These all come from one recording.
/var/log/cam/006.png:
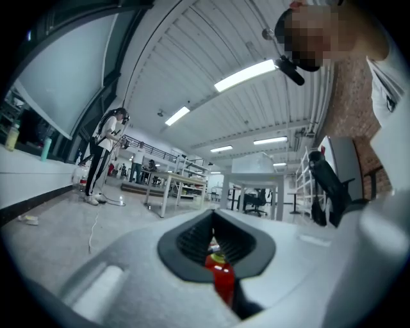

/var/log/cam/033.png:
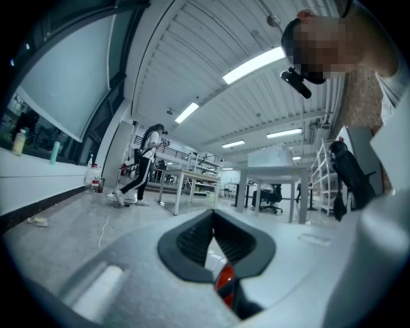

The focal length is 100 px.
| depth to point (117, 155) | 1.99 m |
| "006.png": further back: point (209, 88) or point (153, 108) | Point (153, 108) |
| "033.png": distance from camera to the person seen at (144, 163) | 1.36 m |
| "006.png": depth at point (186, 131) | 3.85 m |
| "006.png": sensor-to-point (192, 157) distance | 5.59 m |
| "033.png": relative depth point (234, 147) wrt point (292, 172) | 4.33 m |
